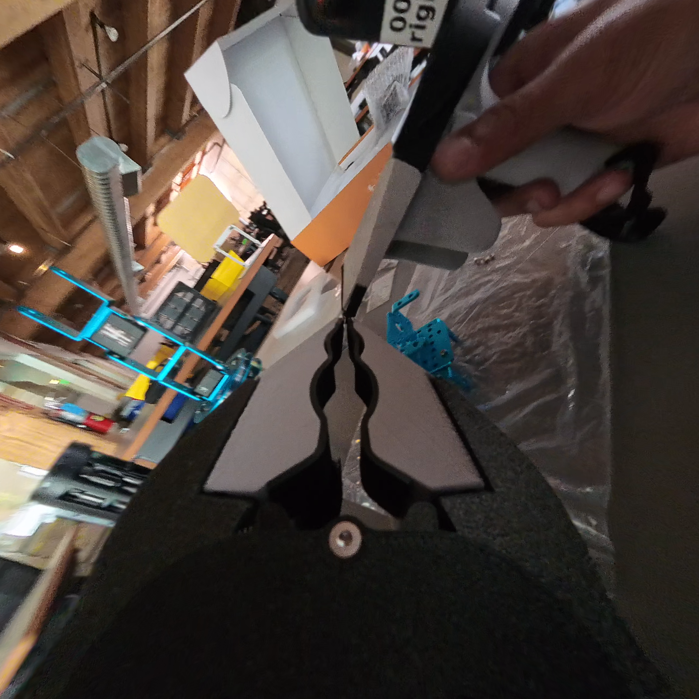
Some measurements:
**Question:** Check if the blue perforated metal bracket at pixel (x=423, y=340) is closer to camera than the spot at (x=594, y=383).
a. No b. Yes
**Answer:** a

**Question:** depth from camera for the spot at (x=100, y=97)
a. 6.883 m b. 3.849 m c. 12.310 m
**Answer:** b

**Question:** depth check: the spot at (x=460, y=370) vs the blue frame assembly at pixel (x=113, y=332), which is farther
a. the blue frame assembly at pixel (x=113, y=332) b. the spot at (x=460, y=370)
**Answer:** a

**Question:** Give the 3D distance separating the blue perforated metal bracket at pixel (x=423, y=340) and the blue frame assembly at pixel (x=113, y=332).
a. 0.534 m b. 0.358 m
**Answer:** b

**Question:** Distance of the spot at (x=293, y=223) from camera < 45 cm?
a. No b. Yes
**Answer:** a

